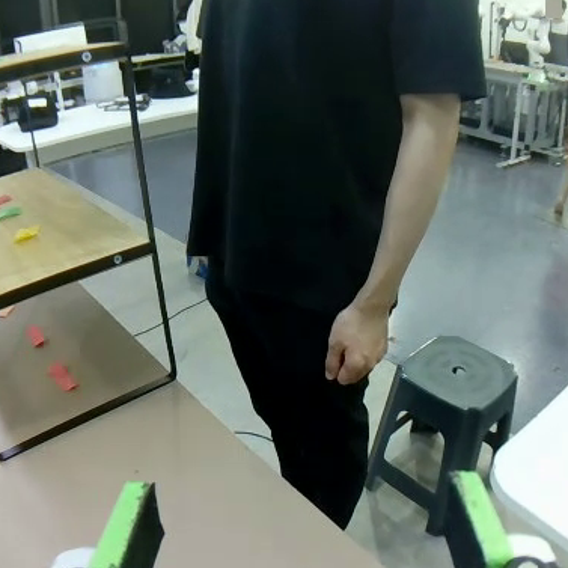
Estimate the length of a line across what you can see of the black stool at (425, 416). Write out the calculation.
Physical span ≈ 26.5 cm
Opposite edges: (390, 392), (478, 454)
Span in pixels = sqrt((478 - 390)^2 + (454 - 392)^2) = 108 px
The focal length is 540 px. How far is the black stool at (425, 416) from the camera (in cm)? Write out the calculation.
Depth = focal length * physical span / span in pixels = 540 * 26.5 / 108 = 132.5 cm
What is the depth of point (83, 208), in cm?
58.5
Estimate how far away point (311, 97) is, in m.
0.592
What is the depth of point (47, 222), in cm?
55.9
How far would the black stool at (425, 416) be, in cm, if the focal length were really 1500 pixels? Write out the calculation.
Depth = focal length * physical span / span in pixels = 1500 * 26.5 / 108 = 368.1 cm
